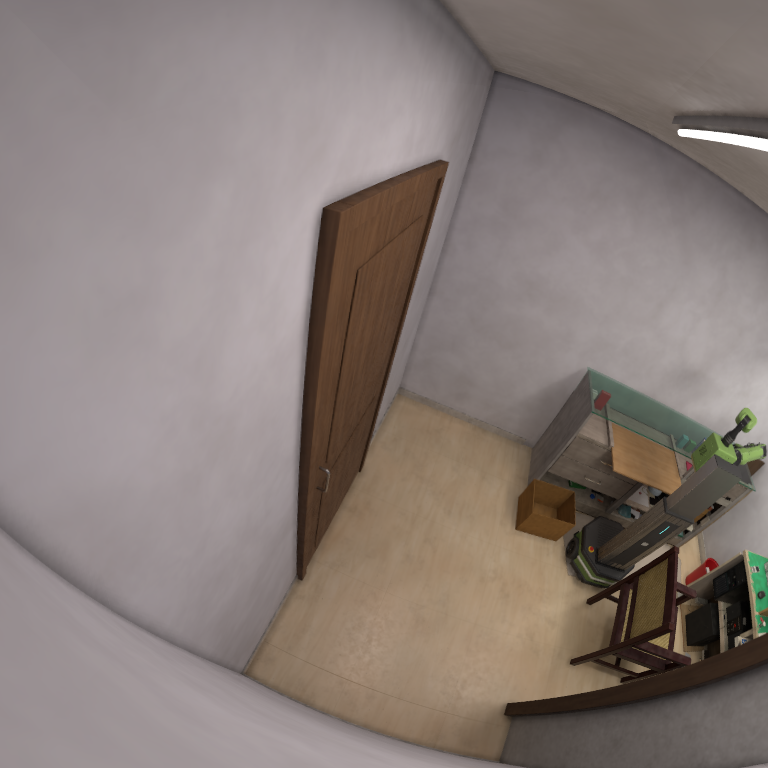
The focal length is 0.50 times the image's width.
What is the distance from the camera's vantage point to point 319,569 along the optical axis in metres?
2.136

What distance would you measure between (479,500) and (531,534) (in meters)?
0.479

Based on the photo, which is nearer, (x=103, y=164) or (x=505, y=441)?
(x=103, y=164)

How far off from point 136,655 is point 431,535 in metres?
2.409

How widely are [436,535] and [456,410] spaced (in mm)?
1158

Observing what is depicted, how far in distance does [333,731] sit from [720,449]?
2.134m

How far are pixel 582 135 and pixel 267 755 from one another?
2541mm

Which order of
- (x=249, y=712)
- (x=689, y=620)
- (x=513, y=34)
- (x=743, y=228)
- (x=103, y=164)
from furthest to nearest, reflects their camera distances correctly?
(x=689, y=620) > (x=743, y=228) > (x=513, y=34) > (x=249, y=712) > (x=103, y=164)

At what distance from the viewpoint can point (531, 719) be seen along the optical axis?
4.652 feet

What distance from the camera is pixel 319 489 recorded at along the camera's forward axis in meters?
1.497

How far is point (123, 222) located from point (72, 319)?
3.96 inches

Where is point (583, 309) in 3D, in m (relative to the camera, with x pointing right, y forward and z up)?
(1.335, 2.326, 0.498)

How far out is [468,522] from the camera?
2572mm

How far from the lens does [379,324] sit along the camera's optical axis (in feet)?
4.587

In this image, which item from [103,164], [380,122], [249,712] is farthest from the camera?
[380,122]

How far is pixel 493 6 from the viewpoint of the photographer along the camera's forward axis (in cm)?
55.9

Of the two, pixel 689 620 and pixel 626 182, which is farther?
pixel 689 620

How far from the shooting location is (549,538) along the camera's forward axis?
254.8 centimetres

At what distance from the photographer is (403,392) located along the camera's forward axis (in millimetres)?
3342

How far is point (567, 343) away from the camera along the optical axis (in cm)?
251.9

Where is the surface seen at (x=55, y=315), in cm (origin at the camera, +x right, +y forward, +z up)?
(-28.4, 24.7, 5.9)

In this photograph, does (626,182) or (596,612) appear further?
(596,612)

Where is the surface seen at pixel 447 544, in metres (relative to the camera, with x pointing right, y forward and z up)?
(0.425, 2.420, -1.074)
